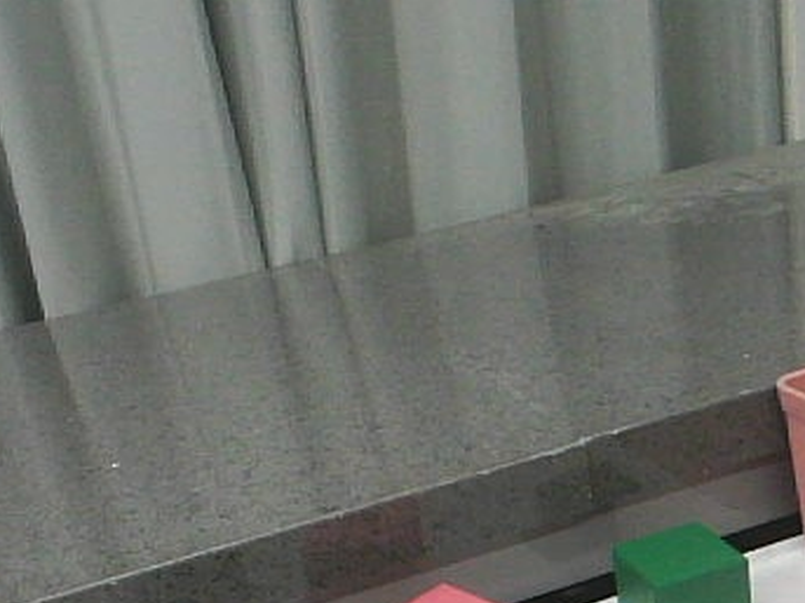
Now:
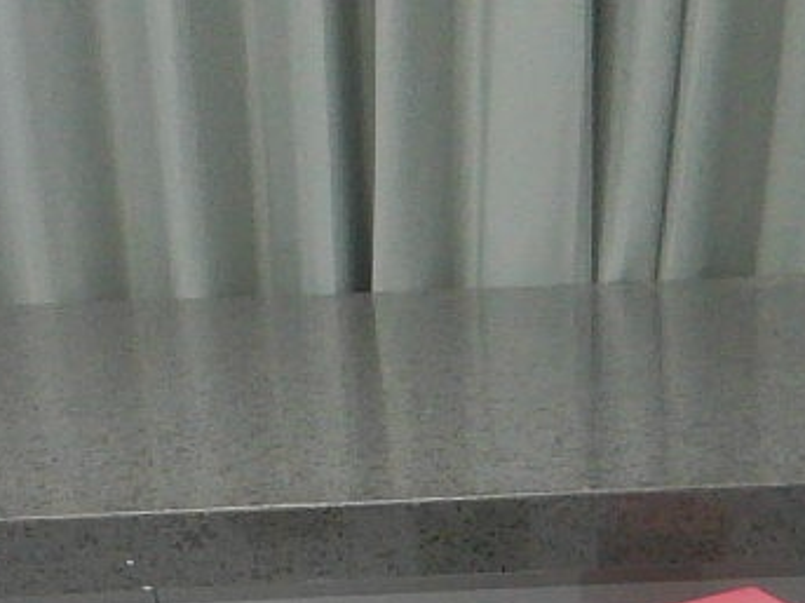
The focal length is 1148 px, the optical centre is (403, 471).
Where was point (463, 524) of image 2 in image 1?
[165, 590]
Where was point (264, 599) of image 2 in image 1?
out of view
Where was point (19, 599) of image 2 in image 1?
out of view
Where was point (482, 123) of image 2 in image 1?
[116, 128]
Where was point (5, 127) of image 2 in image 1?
out of view
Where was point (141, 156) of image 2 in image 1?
out of view
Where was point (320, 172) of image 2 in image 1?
out of view
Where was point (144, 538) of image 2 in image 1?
out of view
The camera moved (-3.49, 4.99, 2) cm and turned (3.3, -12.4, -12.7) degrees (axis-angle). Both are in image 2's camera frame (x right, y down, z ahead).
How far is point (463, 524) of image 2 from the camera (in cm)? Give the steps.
Same point in image 1: (165, 590)
Lens distortion: small
Corrected for the turn = (165, 590) rotated by (-3.3, 12.4, 12.7) degrees = (387, 626)
Disparity in y = 626 - 524 = 102 px
Pixels from centre = 626 - 471 = 155 px
Depth = (focal length * move down - pixels from centre * move ahead) / disparity = (1148 * 4.99 - 155 * 2) / 102 = (5728.52 - 310) / 102 = 5418.52 / 102 = 53.1 cm
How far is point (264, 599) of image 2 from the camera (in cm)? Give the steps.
Same point in image 1: out of view, so can't triangulate
Estimated depth ≈ 55.6 cm
